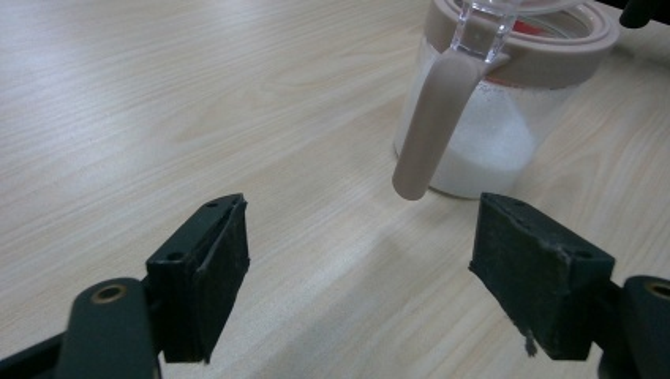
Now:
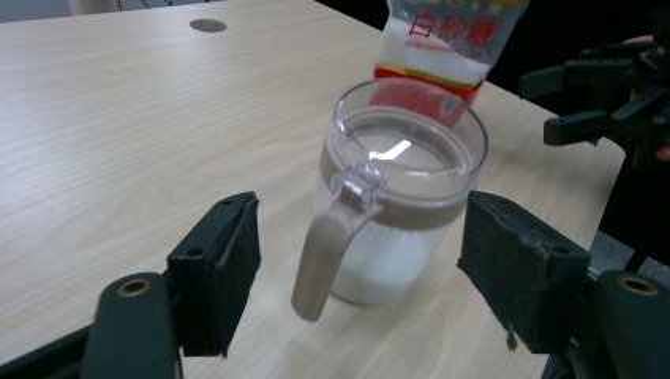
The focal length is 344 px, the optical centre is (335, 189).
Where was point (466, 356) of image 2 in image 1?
hidden
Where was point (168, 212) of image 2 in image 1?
[256, 113]
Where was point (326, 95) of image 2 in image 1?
[401, 13]
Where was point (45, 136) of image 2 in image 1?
[137, 51]
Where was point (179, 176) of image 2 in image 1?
[262, 83]
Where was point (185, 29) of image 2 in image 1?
out of view
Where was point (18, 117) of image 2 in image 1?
[113, 36]
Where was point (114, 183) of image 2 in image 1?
[203, 89]
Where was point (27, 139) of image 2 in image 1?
[123, 54]
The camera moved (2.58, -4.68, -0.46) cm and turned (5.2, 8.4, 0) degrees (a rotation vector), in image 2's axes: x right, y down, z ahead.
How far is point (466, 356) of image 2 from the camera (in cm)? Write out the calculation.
In image 1: hidden, so can't triangulate
Depth by eye ≈ 19.9 cm
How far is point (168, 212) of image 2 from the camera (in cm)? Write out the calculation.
In image 1: (256, 113)
Lens distortion: small
With the camera's turn undone = (256, 113) rotated by (-5.2, -8.4, 0) degrees = (202, 143)
Shift in y = 143 - 212 = -69 px
Pixels from centre = 143 - 189 = -46 px
Depth = (focal length * move down - pixels from centre * move ahead) / shift = (344 * (-4.68) - (-46) * (-0.46)) / (-69) = (-1609.92 - 21.16) / (-69) = -1631.08 / (-69) = 23.6 cm
